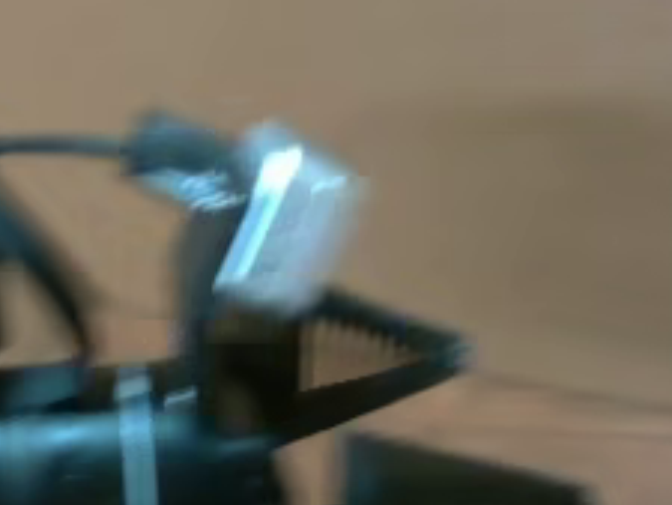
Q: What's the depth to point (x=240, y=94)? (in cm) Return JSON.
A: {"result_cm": 63.0}
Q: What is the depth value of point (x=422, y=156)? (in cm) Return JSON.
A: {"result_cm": 58.7}
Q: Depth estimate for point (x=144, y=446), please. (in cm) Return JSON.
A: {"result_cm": 25.4}
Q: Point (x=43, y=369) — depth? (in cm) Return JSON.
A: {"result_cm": 26.5}
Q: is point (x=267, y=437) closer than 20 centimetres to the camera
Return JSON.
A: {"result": false}
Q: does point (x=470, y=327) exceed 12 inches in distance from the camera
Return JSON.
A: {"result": true}
